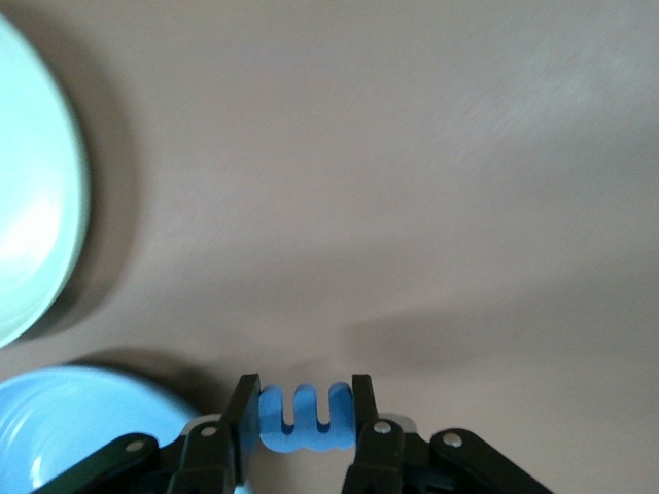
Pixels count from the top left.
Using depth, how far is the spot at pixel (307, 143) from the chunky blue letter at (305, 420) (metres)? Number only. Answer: 0.13
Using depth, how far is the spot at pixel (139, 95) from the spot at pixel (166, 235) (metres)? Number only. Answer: 0.08
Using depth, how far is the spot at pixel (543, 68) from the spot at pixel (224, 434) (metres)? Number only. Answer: 0.20
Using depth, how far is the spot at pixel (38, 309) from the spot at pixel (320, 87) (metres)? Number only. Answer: 0.19
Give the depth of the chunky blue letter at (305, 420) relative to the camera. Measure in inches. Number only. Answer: 6
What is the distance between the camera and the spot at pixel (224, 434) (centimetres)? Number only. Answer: 11
